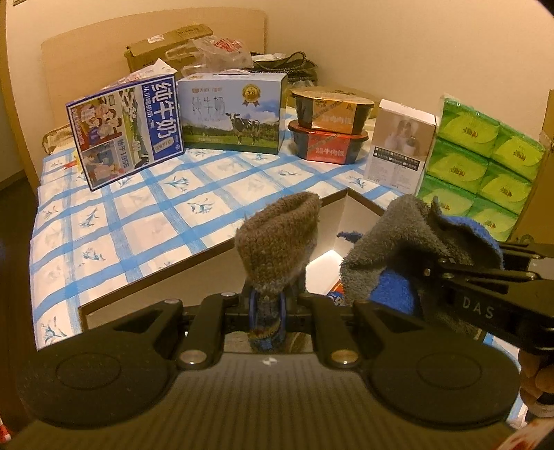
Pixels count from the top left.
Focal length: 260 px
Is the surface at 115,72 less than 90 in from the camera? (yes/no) yes
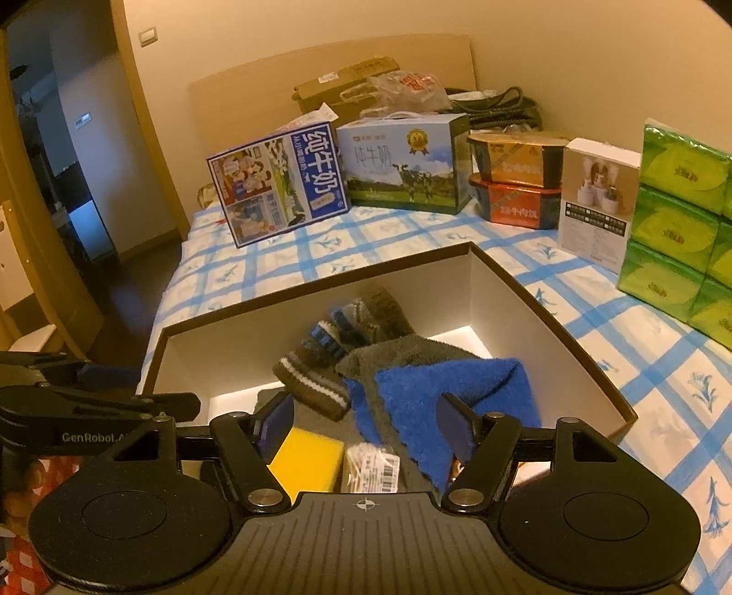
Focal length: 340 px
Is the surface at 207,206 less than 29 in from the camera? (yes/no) no
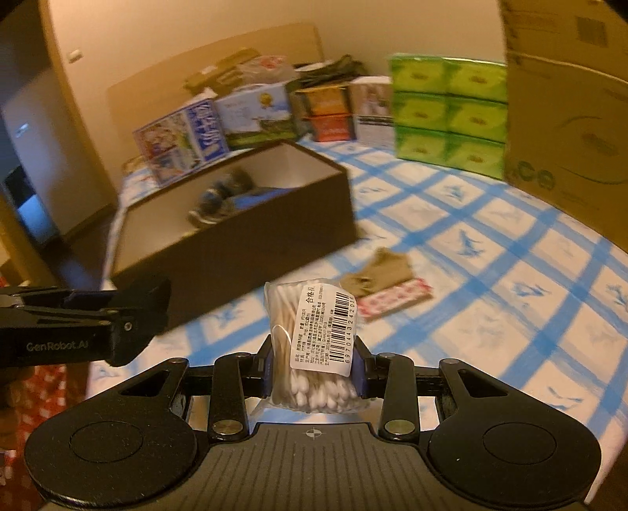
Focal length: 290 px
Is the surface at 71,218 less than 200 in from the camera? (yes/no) yes
